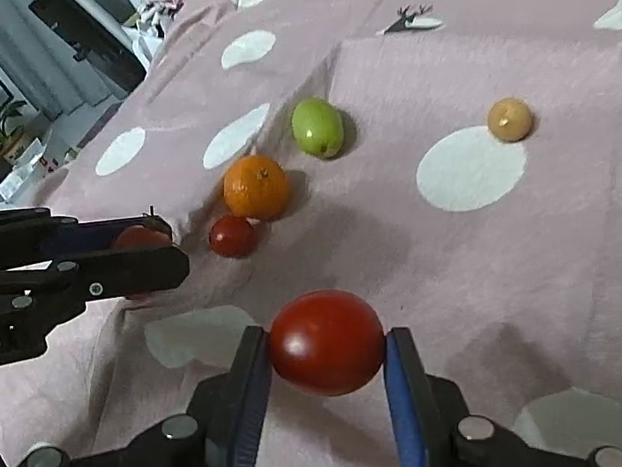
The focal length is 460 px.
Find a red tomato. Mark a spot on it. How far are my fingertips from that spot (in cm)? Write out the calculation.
Where the fingertips would meet: at (335, 352), depth ≈ 12.9 cm
Red tomato: at (327, 336), depth ≈ 11.0 cm
Ahead = object depth − fingertip depth = 11.0 − 12.9 = -1.9 cm
Right of the fingertips ≈ -0.2 cm
Down from the fingertips ≈ -0.9 cm
Total distance = √(ahead² + right² + down²) = √((-1.9)² + (-0.2)² + (-0.9)²) = 2.1 cm
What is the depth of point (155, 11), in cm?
71.0
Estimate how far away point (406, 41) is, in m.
0.332
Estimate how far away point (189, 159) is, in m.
0.386
